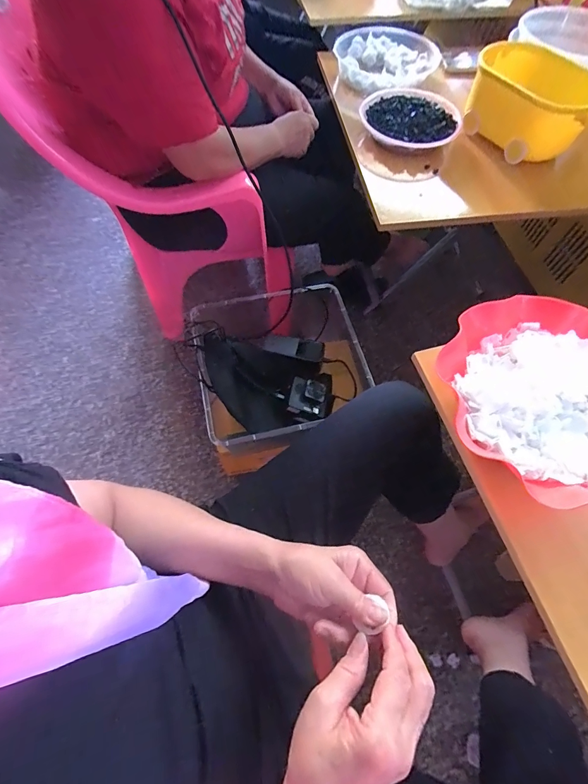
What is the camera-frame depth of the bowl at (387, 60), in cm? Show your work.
Opposite edges: (338, 69), (440, 51)
True size parallel to the image plane ≈ 24.5 cm
Apparent size = √((440 - 338)² + (69 - 51)²) = 104 px
Focal length ≈ 360 px
Depth = focal length · true size / apparent size = 360 · 24.5 / 104 = 84.8 cm
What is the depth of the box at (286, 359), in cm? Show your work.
Opposite edges: (199, 384), (364, 354)
True size parallel to the image plane ≈ 33.9 cm
Apparent size = √((364 - 199)² + (384 - 354)²) = 168 px
Depth = focal length · true size / apparent size = 360 · 33.9 / 168 = 72.6 cm
